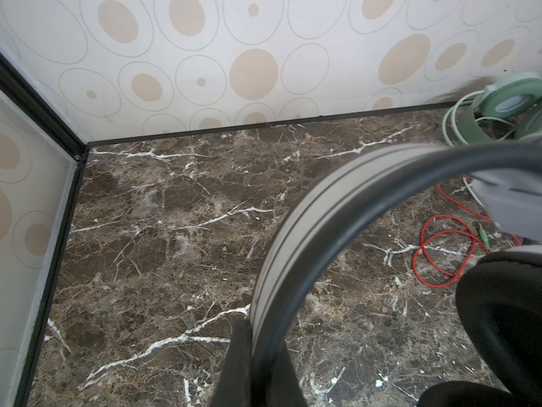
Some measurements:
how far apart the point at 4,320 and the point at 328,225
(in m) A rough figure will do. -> about 0.54 m
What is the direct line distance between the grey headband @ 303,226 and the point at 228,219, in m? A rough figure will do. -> about 0.38 m
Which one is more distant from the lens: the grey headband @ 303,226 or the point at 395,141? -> the point at 395,141
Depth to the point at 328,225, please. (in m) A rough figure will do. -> about 0.06 m
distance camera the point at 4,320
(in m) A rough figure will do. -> about 0.33 m
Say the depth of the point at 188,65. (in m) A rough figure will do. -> about 0.43 m
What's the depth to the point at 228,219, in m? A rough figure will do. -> about 0.44 m
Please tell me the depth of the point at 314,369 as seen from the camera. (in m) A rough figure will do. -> about 0.34 m
